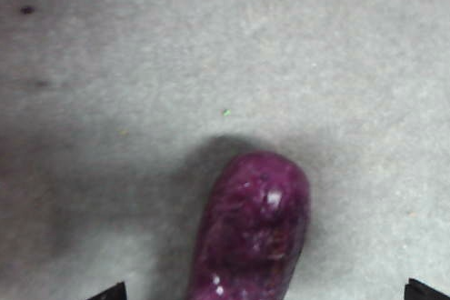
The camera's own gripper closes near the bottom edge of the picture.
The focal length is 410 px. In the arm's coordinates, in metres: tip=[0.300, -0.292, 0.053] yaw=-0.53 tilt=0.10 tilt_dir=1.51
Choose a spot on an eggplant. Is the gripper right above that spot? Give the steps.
Eggplant: at (242, 293)
Going straight down, the gripper lands at: (268, 278)
Error right in the image ≈ -0.009 m
Error up in the image ≈ -0.006 m
Image right, in the arm's axes = (cos(yaw), sin(yaw)) = (cos(-0.53), sin(-0.53)) = (0.863, -0.506)
Image up, in the arm's axes = (-sin(yaw), cos(yaw)) = (0.506, 0.863)
Move = error right * image right + error up * image up = -0.009 * (0.863, -0.506) + (-0.006) * (0.506, 0.863) = (-0.011, -0.001) m
New position = tip + move = (0.300, -0.292) + (-0.011, -0.001) = (0.289, -0.293) m
Distance to move = sqrt((-0.011)^2 + (-0.001)^2) = 0.011 m
Lined up (within 0.02 m)? 0.011 < 0.02, so yes
